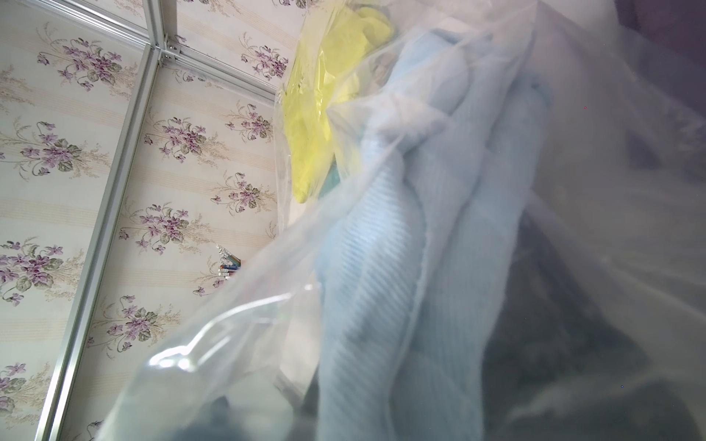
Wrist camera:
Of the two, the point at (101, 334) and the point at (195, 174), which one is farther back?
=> The point at (195, 174)
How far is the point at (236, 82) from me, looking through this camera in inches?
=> Around 29.1 inches
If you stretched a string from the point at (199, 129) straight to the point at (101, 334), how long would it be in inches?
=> Around 19.8 inches
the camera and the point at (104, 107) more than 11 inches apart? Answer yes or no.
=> Yes
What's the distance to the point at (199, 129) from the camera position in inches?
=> Around 27.1 inches
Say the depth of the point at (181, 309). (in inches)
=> Around 24.1 inches
